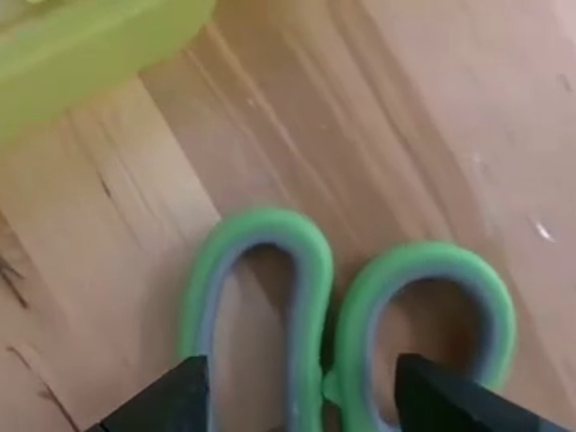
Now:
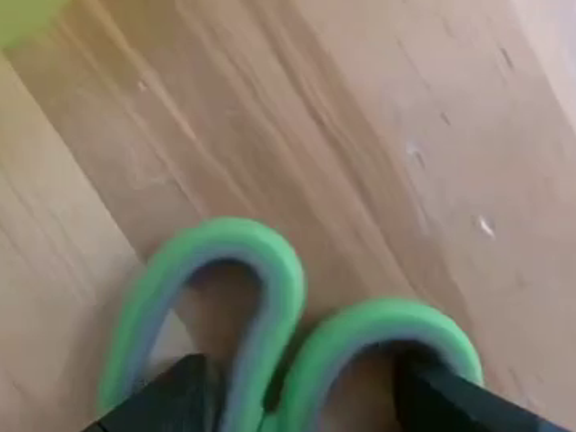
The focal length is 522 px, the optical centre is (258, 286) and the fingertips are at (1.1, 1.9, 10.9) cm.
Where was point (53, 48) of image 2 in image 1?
[180, 70]
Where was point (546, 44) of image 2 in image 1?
out of view
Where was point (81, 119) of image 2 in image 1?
[196, 127]
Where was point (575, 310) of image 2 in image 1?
out of view
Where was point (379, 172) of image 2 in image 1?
[449, 178]
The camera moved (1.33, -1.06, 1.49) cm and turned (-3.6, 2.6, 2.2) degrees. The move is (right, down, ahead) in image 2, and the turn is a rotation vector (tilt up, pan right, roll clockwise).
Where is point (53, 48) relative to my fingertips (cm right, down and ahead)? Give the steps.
In image 1: (180, 70)
Lens distortion: small
Corrected for the turn = (180, 70) rotated by (3.6, -2.6, -2.2) degrees = (144, 32)
Shift in x = 144 - 53 = 91 px
Pixels from centre = 144 - 258 = -114 px
Depth = (focal length · move right - pixels from centre · move ahead) / shift = (522 · 1.33 - (-114) · 1.49) / 91 = (694.26 - (-169.86)) / 91 = 864.12 / 91 = 9.5 cm
Right of the camera = (x - centre x) · depth / focal length = (53 - 258) · 9.5 / 522 = -3.7 cm
Down from the camera = (y - centre y) · depth / focal length = (48 - 286) · 9.5 / 522 = -4.3 cm
Offset = (right, down, depth) - fingertips = (-3.7, -4.3, 9.5) - (1.1, 1.9, 10.9) = (-4.8, -6.2, -1.4) cm
Between the fingers? no
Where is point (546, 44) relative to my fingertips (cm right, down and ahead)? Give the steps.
In image 1: out of view, so can't triangulate
Depth ≈ 10.3 cm
Right of the camera = (x - centre x) · depth / focal length = (546 - 258) · 10.3 / 522 = 5.7 cm
Down from the camera = (y - centre y) · depth / focal length = (44 - 286) · 10.3 / 522 = -4.8 cm
Offset = (right, down, depth) - fingertips = (5.7, -4.8, 10.3) - (1.1, 1.9, 10.9) = (4.6, -6.7, -0.6) cm
Between the fingers? no
